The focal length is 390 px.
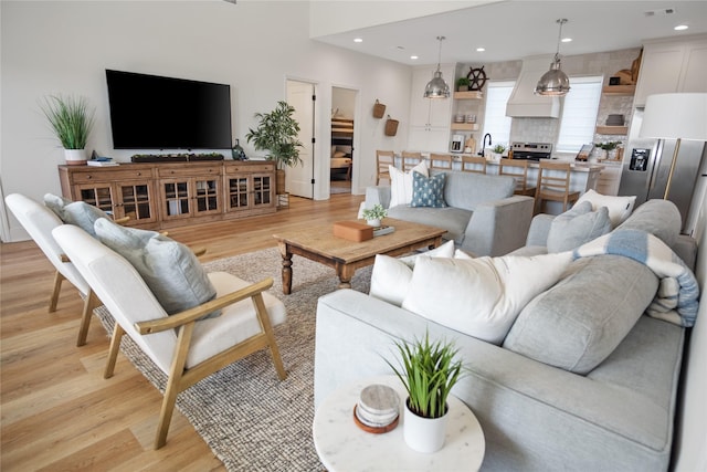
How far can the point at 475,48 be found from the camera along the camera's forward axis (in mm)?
6637

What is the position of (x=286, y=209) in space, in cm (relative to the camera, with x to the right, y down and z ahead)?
(-110, -44, 638)

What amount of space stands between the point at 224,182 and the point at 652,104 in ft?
15.4

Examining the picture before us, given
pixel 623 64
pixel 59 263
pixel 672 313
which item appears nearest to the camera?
pixel 672 313

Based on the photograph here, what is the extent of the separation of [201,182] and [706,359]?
5226 mm

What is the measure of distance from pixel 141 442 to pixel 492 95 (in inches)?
325

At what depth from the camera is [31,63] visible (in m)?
4.01

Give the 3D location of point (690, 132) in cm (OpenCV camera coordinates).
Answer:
(211, -65, 242)

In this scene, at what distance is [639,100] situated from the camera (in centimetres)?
575

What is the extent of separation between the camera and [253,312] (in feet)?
6.12

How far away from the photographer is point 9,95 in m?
3.94

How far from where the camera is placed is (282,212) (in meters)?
6.15

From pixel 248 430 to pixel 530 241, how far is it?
98.5 inches

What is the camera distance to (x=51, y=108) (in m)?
4.20

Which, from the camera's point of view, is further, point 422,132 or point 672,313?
point 422,132

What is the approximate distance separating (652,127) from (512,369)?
2545 mm

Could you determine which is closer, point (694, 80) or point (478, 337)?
point (478, 337)

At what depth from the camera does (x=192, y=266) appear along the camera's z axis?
1.59 metres

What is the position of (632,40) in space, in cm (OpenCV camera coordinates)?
(415, -291, 578)

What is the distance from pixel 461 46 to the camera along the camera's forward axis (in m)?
6.59

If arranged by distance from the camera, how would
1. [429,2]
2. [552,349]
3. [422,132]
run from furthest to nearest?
1. [422,132]
2. [429,2]
3. [552,349]

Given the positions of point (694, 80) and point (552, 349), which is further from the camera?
point (694, 80)

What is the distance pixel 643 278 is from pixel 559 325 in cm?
60
